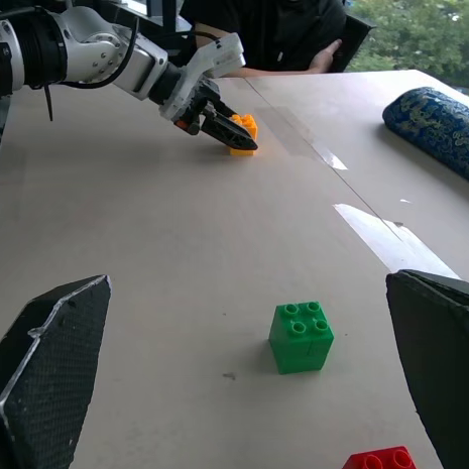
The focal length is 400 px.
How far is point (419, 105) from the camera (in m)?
0.57
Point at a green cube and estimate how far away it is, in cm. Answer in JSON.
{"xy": [301, 337], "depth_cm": 25.6}
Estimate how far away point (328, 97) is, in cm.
69.8
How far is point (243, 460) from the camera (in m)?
0.23
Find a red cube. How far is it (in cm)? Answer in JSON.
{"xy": [386, 466], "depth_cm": 19.2}
